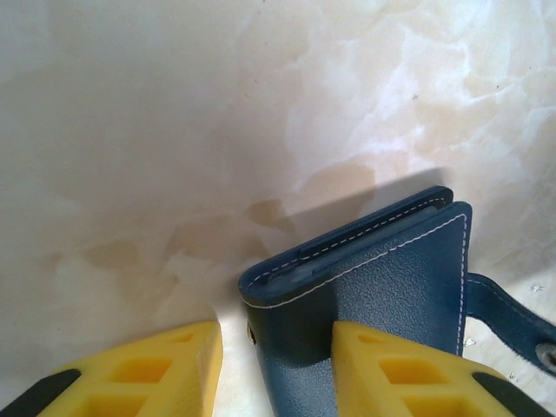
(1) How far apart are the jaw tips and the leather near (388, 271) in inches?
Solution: 1.4
